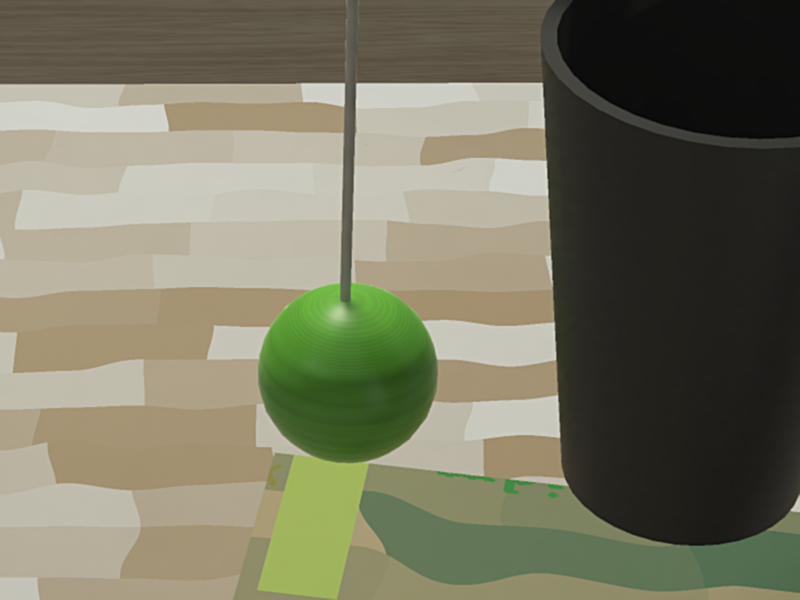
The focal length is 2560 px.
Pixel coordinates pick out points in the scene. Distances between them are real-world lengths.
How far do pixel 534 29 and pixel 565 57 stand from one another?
190.3 cm

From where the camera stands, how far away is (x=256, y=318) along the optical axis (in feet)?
2.556

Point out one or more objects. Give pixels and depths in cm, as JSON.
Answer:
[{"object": "ball", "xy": [348, 373], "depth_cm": 54.5}]

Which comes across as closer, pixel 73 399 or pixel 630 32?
pixel 630 32

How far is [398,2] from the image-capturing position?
94.69 inches

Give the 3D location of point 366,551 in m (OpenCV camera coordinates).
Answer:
(-0.009, 0.068, 0.693)

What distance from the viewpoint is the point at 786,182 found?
1.464ft

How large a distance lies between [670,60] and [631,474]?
82mm

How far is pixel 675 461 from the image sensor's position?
19.37 inches

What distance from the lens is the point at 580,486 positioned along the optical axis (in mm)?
514

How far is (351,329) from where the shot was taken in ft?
1.798

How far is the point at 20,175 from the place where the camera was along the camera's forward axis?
840 millimetres

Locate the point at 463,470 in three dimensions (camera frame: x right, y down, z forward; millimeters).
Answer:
(18, 48, 723)

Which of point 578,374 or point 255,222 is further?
point 255,222

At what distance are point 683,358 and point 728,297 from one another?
0.017m

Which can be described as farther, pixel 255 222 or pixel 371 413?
pixel 255 222

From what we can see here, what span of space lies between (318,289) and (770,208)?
0.139 m

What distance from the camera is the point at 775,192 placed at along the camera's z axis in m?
0.447
